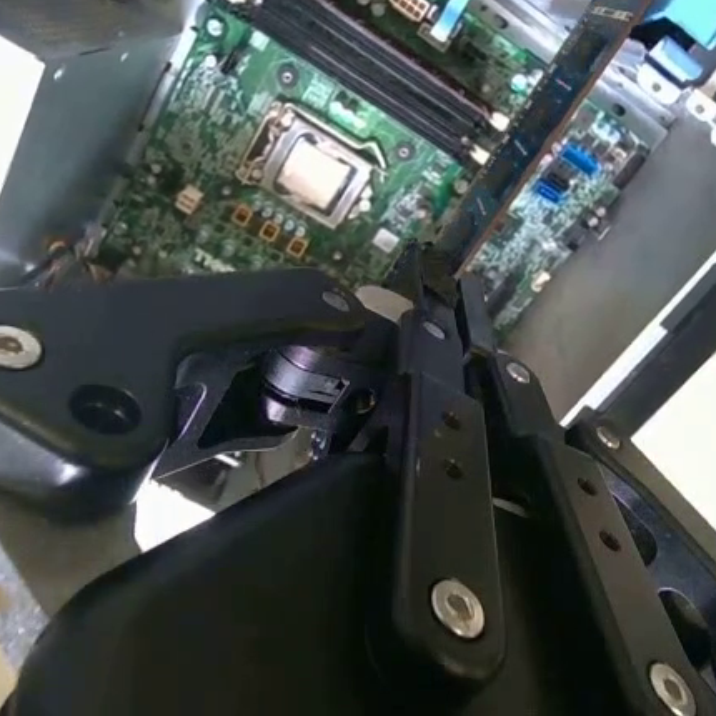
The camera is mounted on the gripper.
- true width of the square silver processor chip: 6.7 cm.
